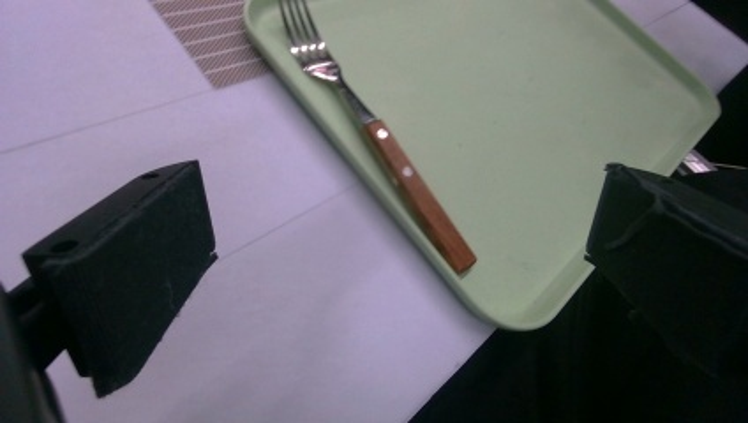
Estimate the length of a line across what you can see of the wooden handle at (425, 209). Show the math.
Real size ≈ 10.0 cm
Opposite edges: (367, 123), (467, 269)
Apparent size = √((467 - 367)² + (269 - 123)²) = 177 px
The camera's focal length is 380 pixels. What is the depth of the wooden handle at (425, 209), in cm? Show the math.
Distance = focal length × real size / apparent size = 380 × 10.0 / 177 = 21.5 cm
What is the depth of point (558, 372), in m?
0.20
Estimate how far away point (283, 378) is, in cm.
16.0
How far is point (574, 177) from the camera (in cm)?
27.3
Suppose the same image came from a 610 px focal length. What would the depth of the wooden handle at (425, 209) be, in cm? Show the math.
Distance = focal length × real size / apparent size = 610 × 10.0 / 177 = 34.5 cm
